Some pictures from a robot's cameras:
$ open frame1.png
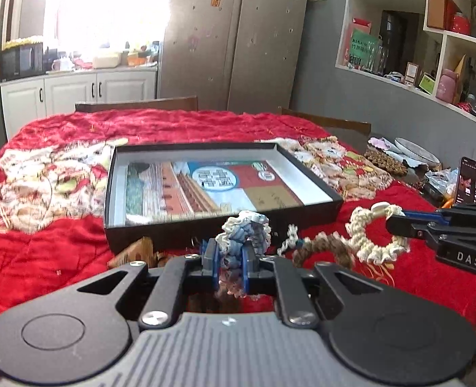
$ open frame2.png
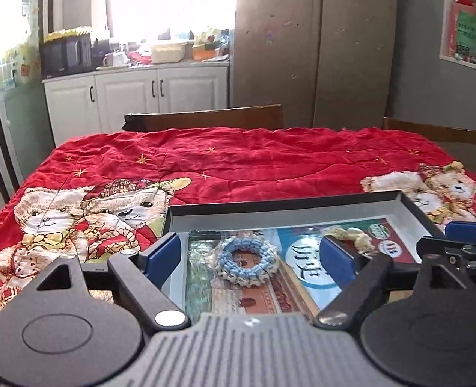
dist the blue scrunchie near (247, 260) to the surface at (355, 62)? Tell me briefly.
Roughly 1413 millimetres in a straight line.
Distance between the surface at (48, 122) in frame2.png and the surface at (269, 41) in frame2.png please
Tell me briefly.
Around 1769 millimetres.
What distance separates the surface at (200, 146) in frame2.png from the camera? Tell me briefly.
Around 544 millimetres.
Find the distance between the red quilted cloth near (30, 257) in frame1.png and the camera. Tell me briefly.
Roughly 213 millimetres.
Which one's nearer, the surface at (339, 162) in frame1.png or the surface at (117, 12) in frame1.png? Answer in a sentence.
The surface at (339, 162) in frame1.png is nearer the lens.
